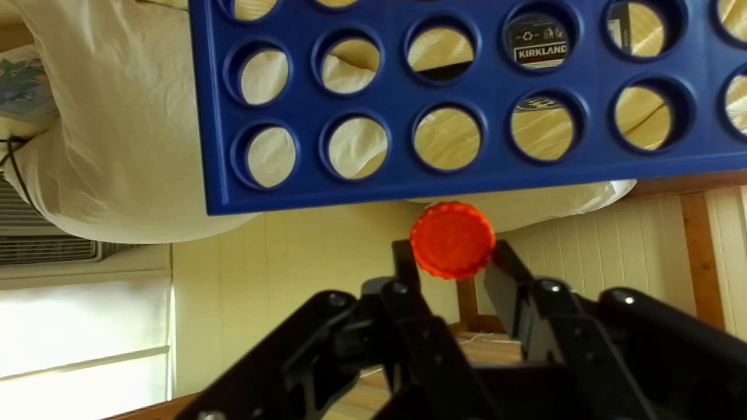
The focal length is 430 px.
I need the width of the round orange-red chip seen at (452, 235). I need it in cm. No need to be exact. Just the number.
3

